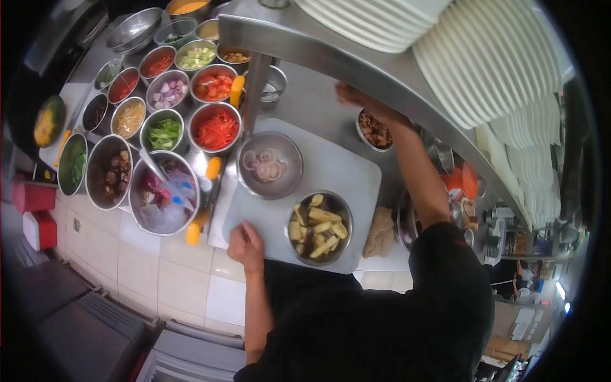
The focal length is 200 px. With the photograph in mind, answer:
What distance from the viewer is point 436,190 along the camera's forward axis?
0.294 meters

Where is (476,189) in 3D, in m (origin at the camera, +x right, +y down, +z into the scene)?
(0.766, 0.031, 0.571)

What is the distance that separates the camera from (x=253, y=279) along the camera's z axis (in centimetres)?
40.3

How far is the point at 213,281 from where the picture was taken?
114.4 centimetres

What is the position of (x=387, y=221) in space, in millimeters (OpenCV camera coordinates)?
(269, 117, 535)

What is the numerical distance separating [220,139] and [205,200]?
164mm

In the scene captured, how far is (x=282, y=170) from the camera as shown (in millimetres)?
485

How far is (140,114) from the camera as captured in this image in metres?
0.363

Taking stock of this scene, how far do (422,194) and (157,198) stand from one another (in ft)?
1.837

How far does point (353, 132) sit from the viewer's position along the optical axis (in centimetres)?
60.5

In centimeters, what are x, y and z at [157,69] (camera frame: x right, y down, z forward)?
(-42.2, -34.2, 40.3)

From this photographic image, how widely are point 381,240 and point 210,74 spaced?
68.2 centimetres

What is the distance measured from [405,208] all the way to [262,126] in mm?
477

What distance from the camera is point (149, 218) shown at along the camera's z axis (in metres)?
0.323

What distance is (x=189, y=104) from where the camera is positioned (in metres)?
0.455

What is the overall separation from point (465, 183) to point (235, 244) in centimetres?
79.8

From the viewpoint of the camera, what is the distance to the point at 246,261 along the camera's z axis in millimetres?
417

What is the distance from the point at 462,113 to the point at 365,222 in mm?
448
